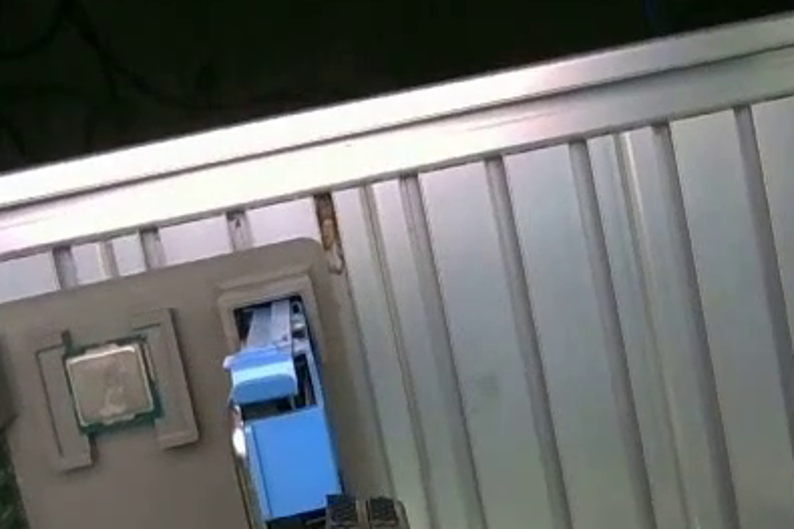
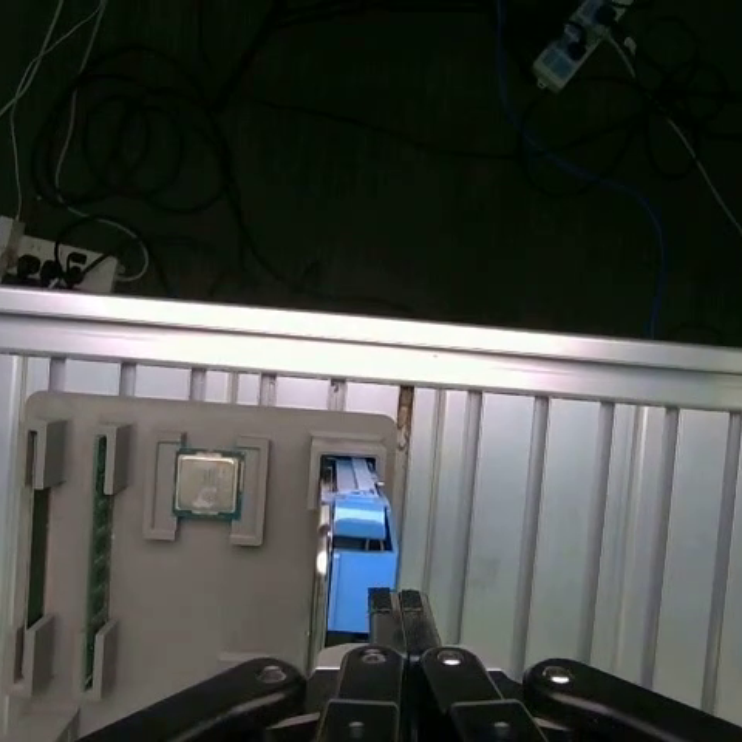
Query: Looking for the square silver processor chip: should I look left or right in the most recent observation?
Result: left
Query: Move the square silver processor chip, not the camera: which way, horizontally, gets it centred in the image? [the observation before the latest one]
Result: right
